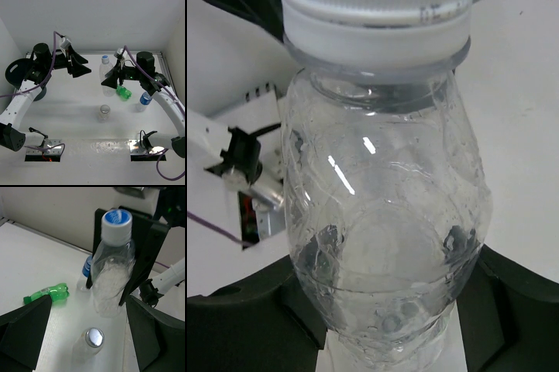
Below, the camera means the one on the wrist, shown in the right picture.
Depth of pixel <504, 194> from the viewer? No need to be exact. About 48 centimeters
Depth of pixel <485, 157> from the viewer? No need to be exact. About 53 centimeters
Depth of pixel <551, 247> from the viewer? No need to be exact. About 42 centimeters
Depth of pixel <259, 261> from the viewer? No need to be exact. About 58 centimeters
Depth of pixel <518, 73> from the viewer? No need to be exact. About 59 centimeters
